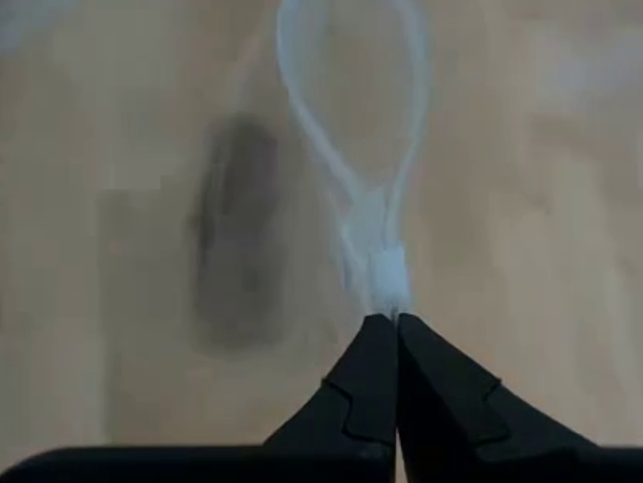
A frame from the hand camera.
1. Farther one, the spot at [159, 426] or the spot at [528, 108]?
It's the spot at [528, 108].
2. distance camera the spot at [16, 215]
It's about 25.7cm away.
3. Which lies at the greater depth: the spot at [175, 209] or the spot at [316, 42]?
The spot at [316, 42] is deeper.
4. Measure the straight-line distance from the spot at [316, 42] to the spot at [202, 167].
Best guess: 10.9cm.
